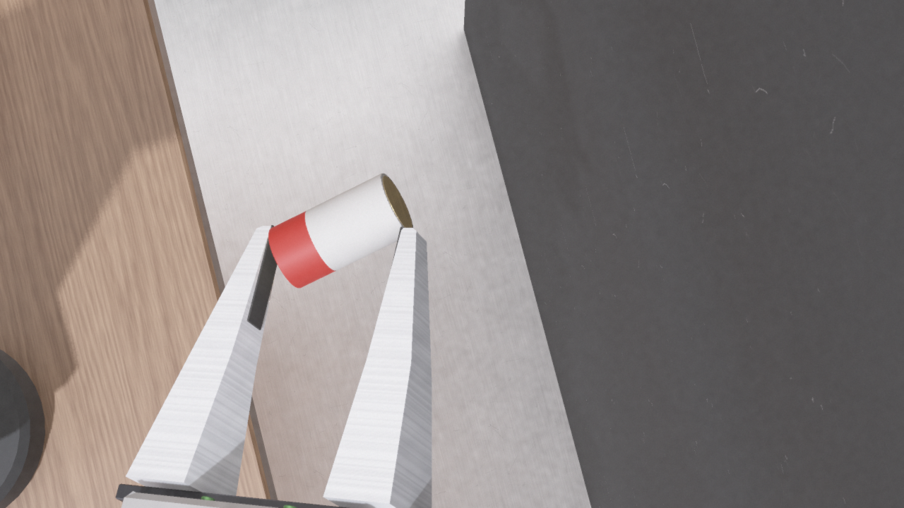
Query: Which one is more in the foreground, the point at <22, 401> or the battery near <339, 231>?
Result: battery near <339, 231>
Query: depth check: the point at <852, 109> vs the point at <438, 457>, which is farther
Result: point at <438, 457>
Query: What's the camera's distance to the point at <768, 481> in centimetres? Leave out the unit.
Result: 65.4
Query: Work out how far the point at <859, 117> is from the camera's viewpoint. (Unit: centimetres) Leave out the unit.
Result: 40.5
